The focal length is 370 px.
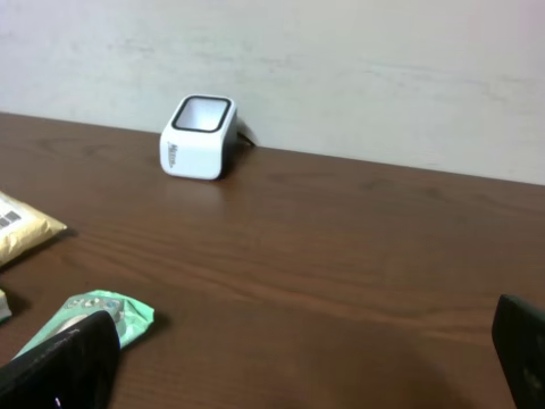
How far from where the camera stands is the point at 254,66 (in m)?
0.570

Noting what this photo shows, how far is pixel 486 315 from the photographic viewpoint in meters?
0.318

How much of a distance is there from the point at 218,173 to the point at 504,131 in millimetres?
420

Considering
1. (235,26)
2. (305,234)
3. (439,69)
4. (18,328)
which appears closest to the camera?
(18,328)

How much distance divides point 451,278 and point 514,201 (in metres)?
0.226

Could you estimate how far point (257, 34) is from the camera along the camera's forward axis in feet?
1.793

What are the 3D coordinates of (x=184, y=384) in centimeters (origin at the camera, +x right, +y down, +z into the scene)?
(-6.1, 12.6, 26.2)

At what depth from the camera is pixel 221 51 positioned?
0.572 metres

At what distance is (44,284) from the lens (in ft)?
1.128

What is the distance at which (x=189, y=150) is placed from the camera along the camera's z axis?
503 mm

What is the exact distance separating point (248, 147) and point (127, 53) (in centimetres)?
24.7

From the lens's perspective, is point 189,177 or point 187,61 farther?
point 187,61

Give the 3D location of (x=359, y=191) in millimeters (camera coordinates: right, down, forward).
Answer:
(121, -18, 507)

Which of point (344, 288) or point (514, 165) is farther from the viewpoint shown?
point (514, 165)

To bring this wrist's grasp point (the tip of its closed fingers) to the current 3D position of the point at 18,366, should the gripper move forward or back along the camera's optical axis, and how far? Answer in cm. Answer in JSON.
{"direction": "back", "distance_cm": 2.7}

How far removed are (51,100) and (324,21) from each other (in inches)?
20.31

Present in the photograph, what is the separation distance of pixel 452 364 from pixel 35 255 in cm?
39.5

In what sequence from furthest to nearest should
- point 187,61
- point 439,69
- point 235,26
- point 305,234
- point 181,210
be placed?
point 187,61, point 235,26, point 439,69, point 181,210, point 305,234

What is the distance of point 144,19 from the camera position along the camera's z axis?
581mm

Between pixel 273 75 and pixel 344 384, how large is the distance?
1.487 feet

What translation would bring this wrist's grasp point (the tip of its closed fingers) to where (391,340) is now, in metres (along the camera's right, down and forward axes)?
(0.091, 0.076, 0.200)

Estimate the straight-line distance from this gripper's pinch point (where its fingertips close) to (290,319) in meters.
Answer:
0.227

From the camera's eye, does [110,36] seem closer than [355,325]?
No

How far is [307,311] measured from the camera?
0.320m

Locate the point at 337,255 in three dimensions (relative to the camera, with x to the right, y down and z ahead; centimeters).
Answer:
(7.0, 5.4, 38.8)

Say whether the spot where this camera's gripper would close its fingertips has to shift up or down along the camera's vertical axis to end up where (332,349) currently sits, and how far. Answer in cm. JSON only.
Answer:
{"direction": "down", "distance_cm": 7.9}

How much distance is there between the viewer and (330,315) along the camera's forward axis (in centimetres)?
31.7
